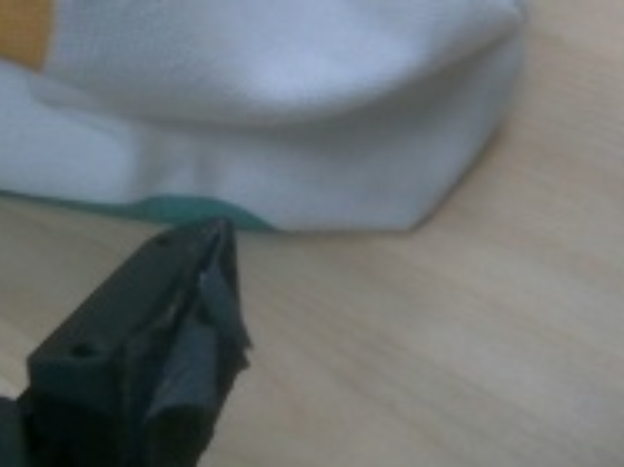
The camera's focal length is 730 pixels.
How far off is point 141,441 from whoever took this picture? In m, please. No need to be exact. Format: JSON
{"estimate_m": 0.07}
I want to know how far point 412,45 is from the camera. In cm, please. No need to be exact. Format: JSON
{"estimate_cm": 13}
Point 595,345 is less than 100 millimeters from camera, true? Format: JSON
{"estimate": false}
